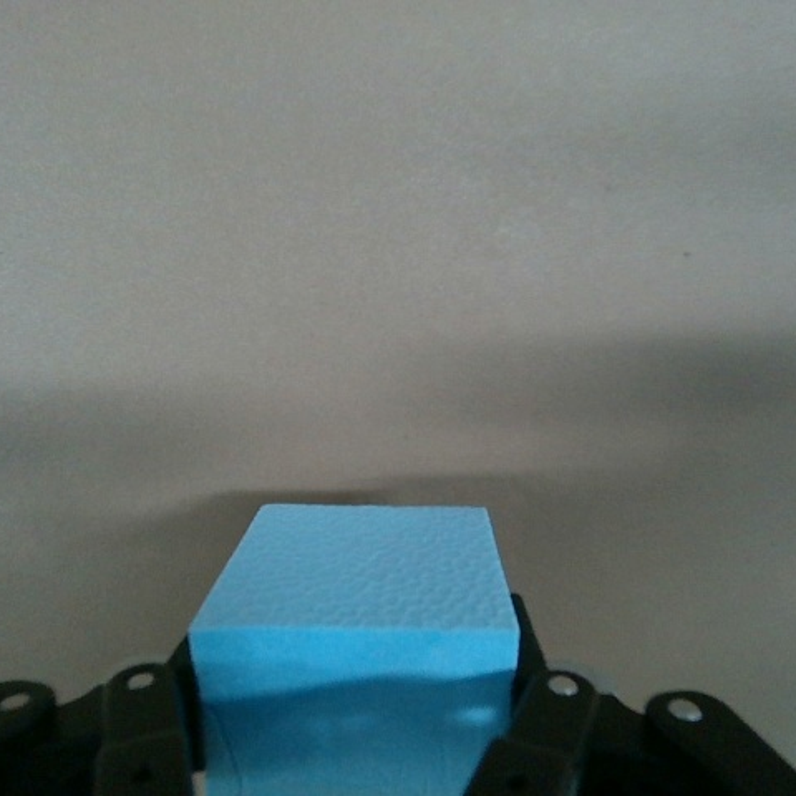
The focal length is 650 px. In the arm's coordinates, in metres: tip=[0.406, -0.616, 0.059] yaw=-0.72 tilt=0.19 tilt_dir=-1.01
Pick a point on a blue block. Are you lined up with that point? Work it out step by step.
Blue block: pixel (357, 639)
Spot straight below the gripper: (369, 648)
Offset right in the image ≈ -0.007 m
Offset up in the image ≈ 0.025 m
Image right, in the arm's axes = (cos(yaw), sin(yaw)) = (cos(-0.72), sin(-0.72)) = (0.752, -0.659)
Image up, in the arm's axes = (-sin(yaw), cos(yaw)) = (0.659, 0.752)
Move = offset right · image right + offset up · image up = -0.007 · (0.752, -0.659) + 0.025 · (0.659, 0.752) = (0.011, 0.023) m
Goal = tip + move = (0.406, -0.616) + (0.011, 0.023) = (0.417, -0.593) m
Distance to move = √(0.011² + 0.023²) = 0.025 m
Lined up (within 0.02 m)? 0.025 ≥ 0.02, so no
